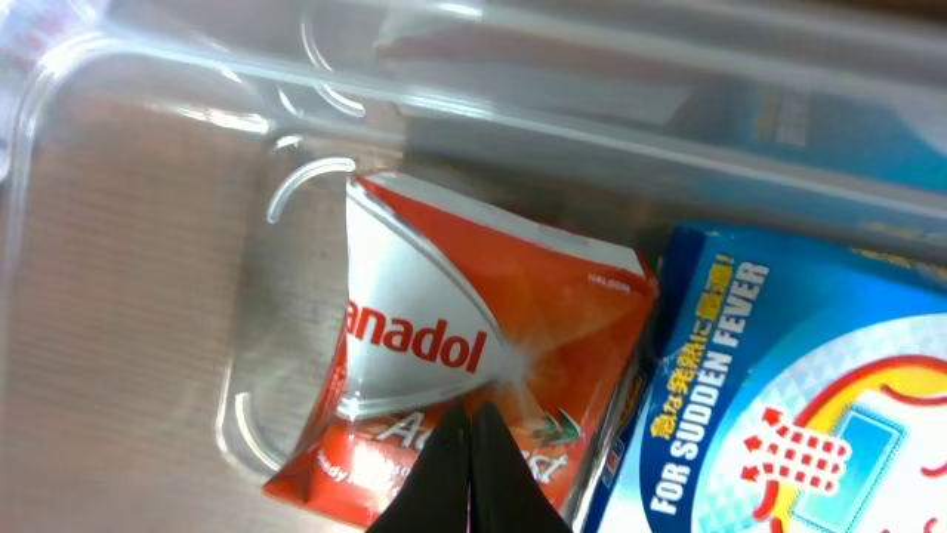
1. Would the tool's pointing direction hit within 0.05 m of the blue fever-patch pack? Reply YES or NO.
NO
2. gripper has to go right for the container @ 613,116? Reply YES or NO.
YES
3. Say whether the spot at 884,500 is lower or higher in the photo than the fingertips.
Lower
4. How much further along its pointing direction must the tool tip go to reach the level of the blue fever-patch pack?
Roughly 0.01 m
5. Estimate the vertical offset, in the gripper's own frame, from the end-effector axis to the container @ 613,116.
Up by 0.05 m
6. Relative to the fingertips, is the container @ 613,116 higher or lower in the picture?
Higher
